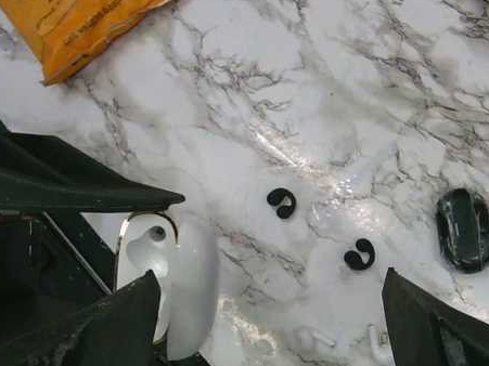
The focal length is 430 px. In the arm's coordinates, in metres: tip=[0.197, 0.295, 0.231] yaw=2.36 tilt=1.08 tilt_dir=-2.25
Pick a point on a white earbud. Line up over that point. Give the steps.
White earbud: at (307, 335)
Spot straight below the gripper: (330, 301)
Error right in the picture ≈ -0.020 m
Error up in the picture ≈ -0.027 m
Picture right, in the arm's axes = (cos(yaw), sin(yaw)) = (cos(2.36), sin(2.36)) = (-0.710, 0.704)
Picture up, in the arm's axes = (-sin(yaw), cos(yaw)) = (-0.704, -0.710)
Move = error right · picture right + error up · picture up = -0.020 · (-0.710, 0.704) + (-0.027) · (-0.704, -0.710) = (0.033, 0.005) m
New position = tip + move = (0.197, 0.295) + (0.033, 0.005) = (0.230, 0.300) m
Length of the move = √(0.033² + 0.005²) = 0.033 m
Lined up already (within 0.02 m)? 0.033 ≥ 0.02, so no
